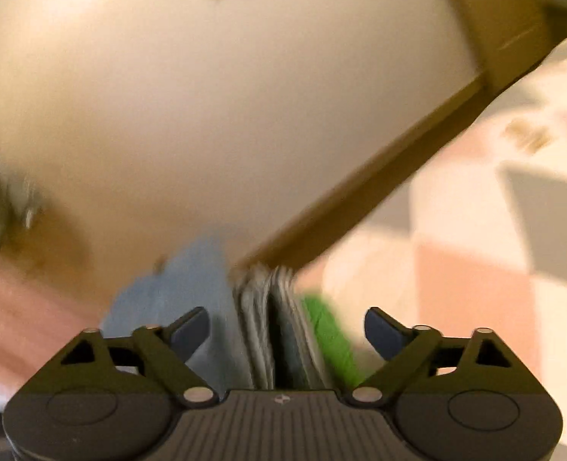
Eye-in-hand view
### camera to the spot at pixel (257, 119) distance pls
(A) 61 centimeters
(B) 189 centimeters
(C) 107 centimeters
C

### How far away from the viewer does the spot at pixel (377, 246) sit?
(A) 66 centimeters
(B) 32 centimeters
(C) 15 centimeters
B

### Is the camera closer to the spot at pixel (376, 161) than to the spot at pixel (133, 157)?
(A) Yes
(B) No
B

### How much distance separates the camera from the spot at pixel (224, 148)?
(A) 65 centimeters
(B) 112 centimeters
B

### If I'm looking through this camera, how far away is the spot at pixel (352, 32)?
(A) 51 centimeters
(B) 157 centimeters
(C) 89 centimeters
C

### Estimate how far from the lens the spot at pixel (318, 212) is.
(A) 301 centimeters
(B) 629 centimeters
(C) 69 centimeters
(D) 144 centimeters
D

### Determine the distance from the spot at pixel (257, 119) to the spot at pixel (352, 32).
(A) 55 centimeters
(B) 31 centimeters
A

